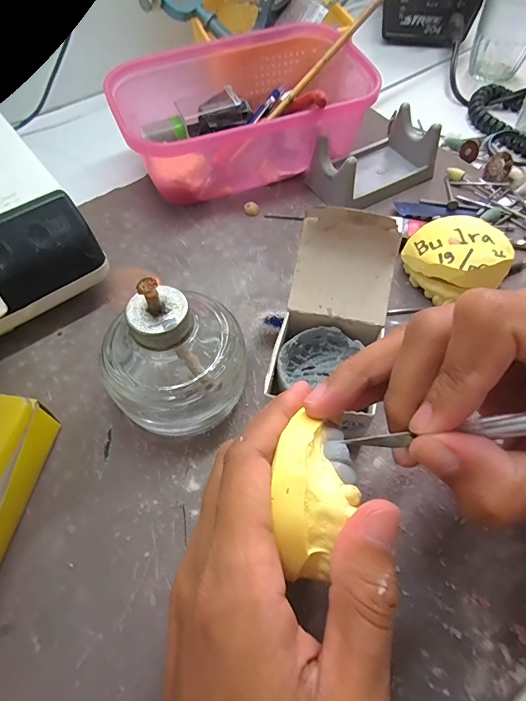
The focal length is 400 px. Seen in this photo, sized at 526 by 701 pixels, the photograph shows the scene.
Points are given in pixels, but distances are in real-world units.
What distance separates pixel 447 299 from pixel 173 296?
6.89 inches

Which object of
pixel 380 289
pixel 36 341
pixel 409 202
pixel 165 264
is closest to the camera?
pixel 380 289

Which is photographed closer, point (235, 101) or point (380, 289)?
point (380, 289)

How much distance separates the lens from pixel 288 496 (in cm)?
13.1

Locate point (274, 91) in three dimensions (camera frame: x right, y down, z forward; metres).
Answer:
(0.010, -0.230, 0.354)

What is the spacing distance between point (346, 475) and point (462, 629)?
102 millimetres

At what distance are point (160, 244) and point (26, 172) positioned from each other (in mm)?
92

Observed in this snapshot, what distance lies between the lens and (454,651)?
167mm

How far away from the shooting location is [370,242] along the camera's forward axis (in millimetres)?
214

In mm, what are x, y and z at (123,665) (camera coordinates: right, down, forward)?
(-59, 132, 167)

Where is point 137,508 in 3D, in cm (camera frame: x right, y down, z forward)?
(-6.3, 7.9, 20.0)

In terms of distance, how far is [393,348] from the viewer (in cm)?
14.8

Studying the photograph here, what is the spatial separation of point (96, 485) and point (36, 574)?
0.145 feet

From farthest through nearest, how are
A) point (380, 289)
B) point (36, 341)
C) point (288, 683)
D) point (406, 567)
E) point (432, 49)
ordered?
point (432, 49) → point (36, 341) → point (380, 289) → point (406, 567) → point (288, 683)

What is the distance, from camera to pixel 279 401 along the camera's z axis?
15.6 cm

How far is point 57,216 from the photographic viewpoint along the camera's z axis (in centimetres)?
22.7

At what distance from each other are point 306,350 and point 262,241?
0.109m

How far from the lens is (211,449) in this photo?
0.706 ft

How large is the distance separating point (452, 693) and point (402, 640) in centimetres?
2.4

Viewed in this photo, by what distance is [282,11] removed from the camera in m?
0.366

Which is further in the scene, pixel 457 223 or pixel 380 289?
pixel 457 223

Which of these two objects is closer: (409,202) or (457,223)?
(457,223)

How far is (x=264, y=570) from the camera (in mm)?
116
